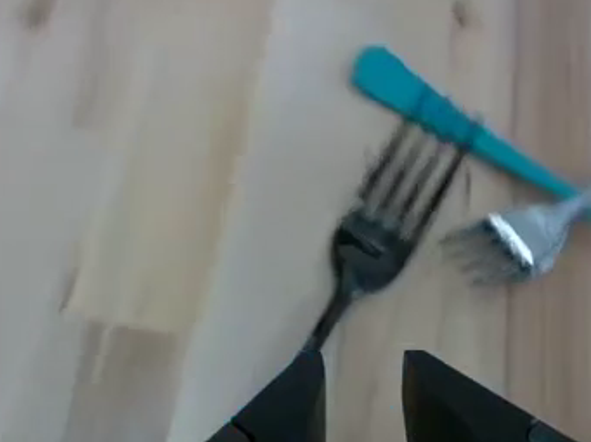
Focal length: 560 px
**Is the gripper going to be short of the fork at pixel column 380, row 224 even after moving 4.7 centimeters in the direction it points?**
yes

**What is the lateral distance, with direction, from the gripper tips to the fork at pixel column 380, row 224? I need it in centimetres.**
1.2 centimeters right

